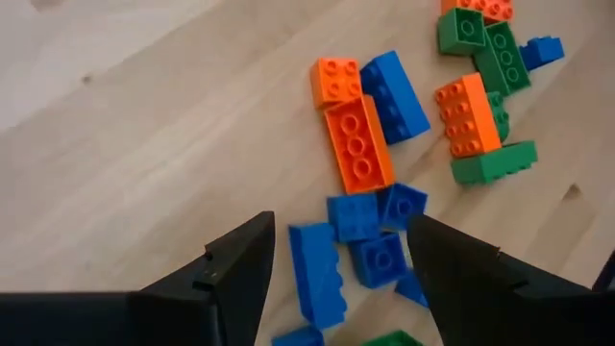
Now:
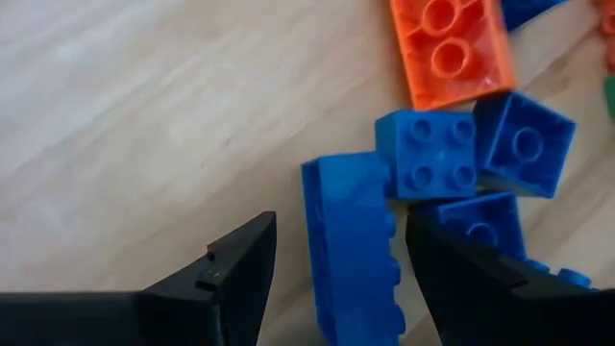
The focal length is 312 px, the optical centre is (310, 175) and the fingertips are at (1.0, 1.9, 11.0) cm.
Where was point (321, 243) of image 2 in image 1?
[302, 267]
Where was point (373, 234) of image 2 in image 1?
[327, 261]
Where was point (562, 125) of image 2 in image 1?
[421, 196]
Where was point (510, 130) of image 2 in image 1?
[395, 200]
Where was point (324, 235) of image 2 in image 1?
[303, 262]
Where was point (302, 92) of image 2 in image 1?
[286, 185]
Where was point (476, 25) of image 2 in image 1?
[373, 153]
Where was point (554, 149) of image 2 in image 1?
[418, 209]
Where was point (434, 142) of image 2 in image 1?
[357, 211]
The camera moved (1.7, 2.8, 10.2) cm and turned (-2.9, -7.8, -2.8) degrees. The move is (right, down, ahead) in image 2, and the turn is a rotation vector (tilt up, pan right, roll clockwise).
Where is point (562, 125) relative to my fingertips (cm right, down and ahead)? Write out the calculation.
In image 1: (421, 196)
Lens distortion: small
With the camera's turn undone = (421, 196) rotated by (2.9, 7.8, 2.8) degrees = (470, 188)
Parallax in x = 470 - 562 = -92 px
Pixels from centre = 470 - 310 = 160 px
Depth = (focal length * move right - pixels from centre * move ahead) / parallax = (312 * 1.7 - 160 * 10.2) / (-92) = (530.4 - 1632) / (-92) = -1101.6 / (-92) = 12.0 cm
Right of the camera ~ 9.9 cm
Down from the camera ~ -2.0 cm
Offset = (right, down, depth) - fingertips = (9.9, -2.0, 12.0) - (1.0, 1.9, 11.0) = (8.9, -3.9, 1.0) cm
Is that point where the fingertips would close? no
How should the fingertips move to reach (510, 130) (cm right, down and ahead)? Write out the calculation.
In image 1: (395, 200)
Lens distortion: small
With the camera's turn undone = (395, 200) rotated by (2.9, 7.8, 2.8) degrees = (441, 190)
Parallax in x = 441 - 510 = -69 px
Pixels from centre = 441 - 310 = 131 px
Depth = (focal length * move right - pixels from centre * move ahead) / parallax = (312 * 1.7 - 131 * 10.2) / (-69) = (530.4 - 1336.2) / (-69) = -805.8 / (-69) = 11.7 cm
Right of the camera = (x - centre x) * depth / focal length = (510 - 310) * 11.7 / 312 = 7.5 cm
Down from the camera = (y - centre y) * depth / focal length = (130 - 175) * 11.7 / 312 = -1.7 cm
Offset = (right, down, depth) - fingertips = (7.5, -1.7, 11.7) - (1.0, 1.9, 11.0) = (6.5, -3.6, 0.7) cm
Is that point where the fingertips would close? no
